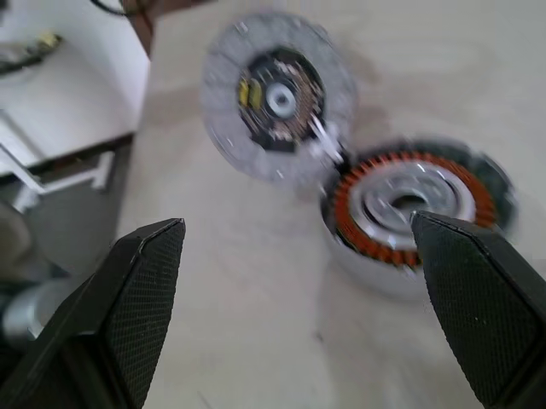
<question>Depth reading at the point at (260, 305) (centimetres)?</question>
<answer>16.1 cm</answer>
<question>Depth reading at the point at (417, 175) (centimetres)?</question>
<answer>16.7 cm</answer>
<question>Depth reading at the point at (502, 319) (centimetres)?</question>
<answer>6.4 cm</answer>
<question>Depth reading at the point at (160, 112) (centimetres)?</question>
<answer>32.1 cm</answer>
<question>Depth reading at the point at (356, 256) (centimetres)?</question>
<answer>16.0 cm</answer>
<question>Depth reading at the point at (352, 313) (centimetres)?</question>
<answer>14.7 cm</answer>
